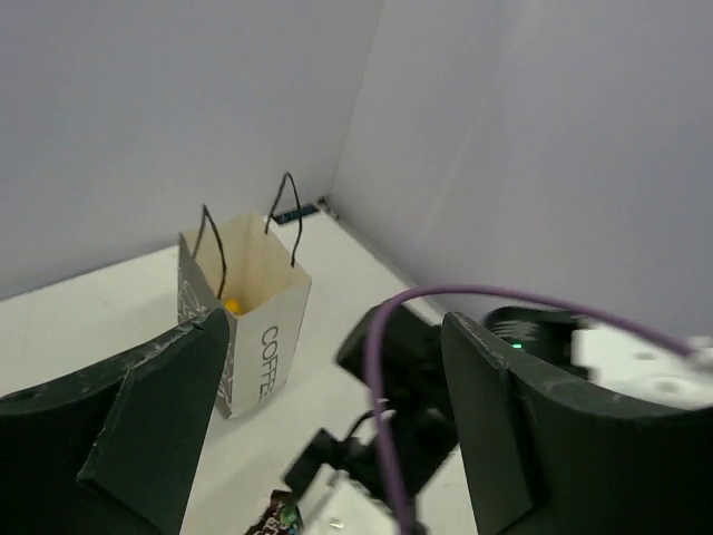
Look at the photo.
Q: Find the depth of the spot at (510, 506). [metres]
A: The depth of the spot at (510, 506) is 0.087 metres.
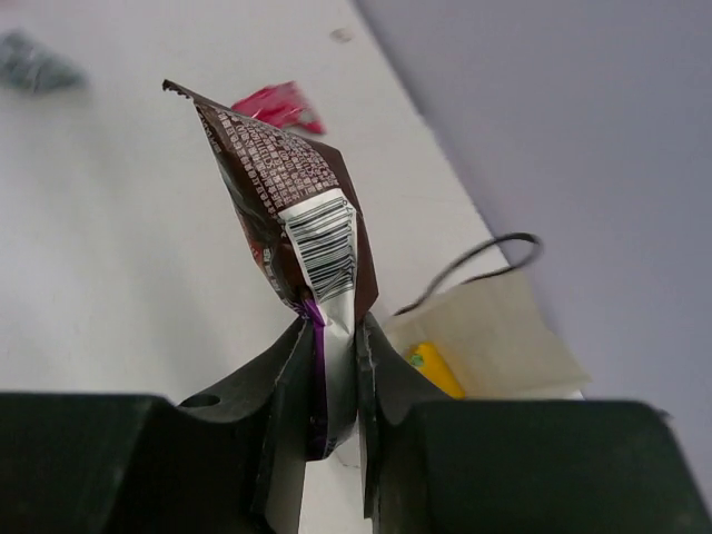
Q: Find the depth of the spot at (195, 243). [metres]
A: The depth of the spot at (195, 243) is 0.465 metres.
